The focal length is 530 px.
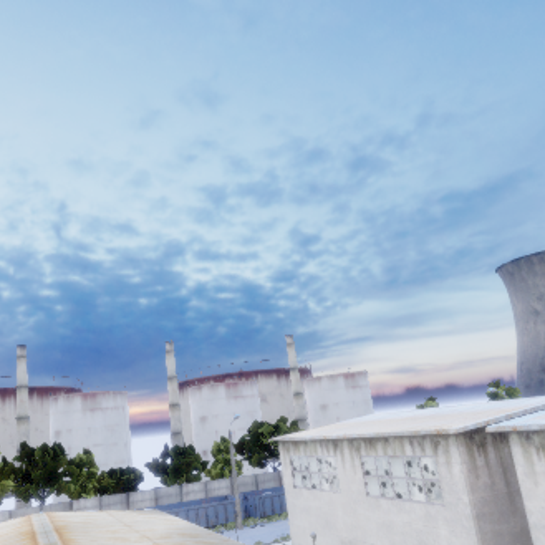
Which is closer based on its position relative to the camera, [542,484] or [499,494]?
[542,484]

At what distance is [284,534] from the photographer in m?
43.9

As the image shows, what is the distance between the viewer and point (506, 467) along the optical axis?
77.0 ft

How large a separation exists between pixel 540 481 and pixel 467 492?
3.58 meters

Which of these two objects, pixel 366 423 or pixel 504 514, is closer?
pixel 504 514

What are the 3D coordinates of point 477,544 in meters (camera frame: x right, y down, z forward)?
(8.01, 11.04, 21.62)

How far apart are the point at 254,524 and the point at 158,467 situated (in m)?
14.9

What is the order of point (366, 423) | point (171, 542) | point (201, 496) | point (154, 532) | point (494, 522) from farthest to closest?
point (201, 496) → point (366, 423) → point (494, 522) → point (154, 532) → point (171, 542)

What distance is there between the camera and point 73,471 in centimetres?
5448

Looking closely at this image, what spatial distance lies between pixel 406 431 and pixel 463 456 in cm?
276

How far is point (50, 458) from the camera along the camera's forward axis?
5406 centimetres

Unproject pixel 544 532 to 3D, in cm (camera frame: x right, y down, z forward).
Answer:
(930, 926, 1920)

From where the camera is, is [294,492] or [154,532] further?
[294,492]

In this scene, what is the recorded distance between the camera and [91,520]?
78.7 feet

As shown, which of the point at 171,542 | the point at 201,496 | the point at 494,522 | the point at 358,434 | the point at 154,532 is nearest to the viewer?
the point at 171,542

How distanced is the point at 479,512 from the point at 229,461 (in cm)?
4562

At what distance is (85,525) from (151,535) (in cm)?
435

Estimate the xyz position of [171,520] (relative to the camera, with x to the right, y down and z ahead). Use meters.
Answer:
(-5.00, 12.23, 24.60)

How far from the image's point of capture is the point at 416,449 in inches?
974

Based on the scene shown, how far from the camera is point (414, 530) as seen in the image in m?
24.7

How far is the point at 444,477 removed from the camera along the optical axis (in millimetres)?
23224

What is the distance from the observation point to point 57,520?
2372 centimetres

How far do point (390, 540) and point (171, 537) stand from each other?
12.0 meters
